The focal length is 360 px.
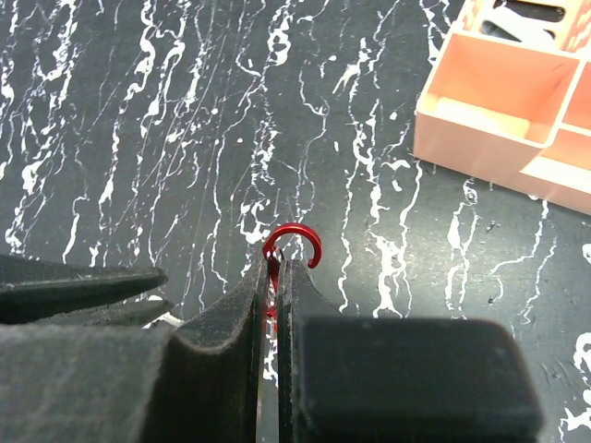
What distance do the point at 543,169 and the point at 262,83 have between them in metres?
0.27

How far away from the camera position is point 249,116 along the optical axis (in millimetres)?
381

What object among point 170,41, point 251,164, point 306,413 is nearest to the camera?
point 306,413

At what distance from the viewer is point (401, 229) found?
31.9cm

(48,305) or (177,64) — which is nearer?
(48,305)

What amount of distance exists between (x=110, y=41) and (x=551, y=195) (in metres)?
0.51

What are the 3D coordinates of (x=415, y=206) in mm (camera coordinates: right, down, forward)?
(105, -16, 319)

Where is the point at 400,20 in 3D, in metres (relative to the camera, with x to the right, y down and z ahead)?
(0.102, -0.201, 0.354)

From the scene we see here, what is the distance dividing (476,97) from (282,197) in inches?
7.54

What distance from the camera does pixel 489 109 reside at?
0.31 meters

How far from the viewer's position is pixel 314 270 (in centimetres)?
33.3

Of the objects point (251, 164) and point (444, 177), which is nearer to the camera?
point (444, 177)

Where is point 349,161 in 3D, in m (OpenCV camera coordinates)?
(0.050, -0.059, 0.343)

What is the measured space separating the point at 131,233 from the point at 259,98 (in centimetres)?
20.2

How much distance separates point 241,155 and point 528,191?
0.860ft

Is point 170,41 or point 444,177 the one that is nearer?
point 444,177

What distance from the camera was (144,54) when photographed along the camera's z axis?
17.15 inches

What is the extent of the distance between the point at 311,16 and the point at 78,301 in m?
0.35

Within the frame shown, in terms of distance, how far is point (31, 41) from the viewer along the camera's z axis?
494mm

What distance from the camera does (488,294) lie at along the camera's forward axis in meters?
0.29

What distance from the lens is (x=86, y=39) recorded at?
18.39 inches

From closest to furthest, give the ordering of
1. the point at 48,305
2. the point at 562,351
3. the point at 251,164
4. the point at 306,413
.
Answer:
the point at 306,413
the point at 48,305
the point at 562,351
the point at 251,164

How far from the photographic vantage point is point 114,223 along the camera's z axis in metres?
0.40
